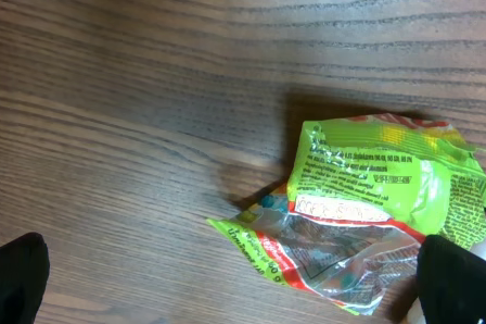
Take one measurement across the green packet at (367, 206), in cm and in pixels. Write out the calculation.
Actual size ≈ 12.5 cm
Edges: (290, 285), (449, 124)
Apparent size = √((449 − 290)² + (285 − 124)²) = 226 px
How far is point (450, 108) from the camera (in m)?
0.197
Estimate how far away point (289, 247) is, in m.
0.197
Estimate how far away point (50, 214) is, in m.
0.249
